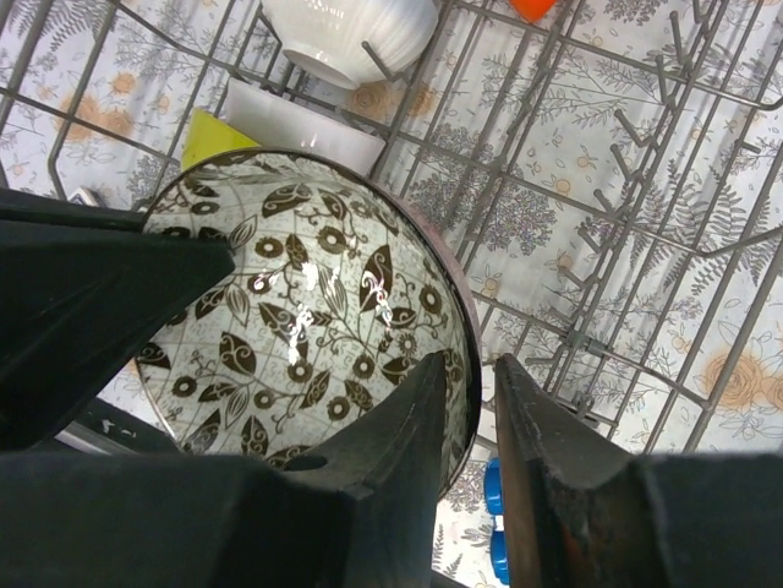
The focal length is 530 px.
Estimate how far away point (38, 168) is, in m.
0.488
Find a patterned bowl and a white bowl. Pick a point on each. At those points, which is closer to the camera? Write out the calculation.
Patterned bowl: pixel (295, 346), depth ≈ 19.8 cm
White bowl: pixel (269, 119), depth ≈ 33.4 cm
Comparison: 19.8 < 33.4
Closer to the camera: patterned bowl
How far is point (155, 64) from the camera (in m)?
0.473
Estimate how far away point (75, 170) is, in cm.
48.2
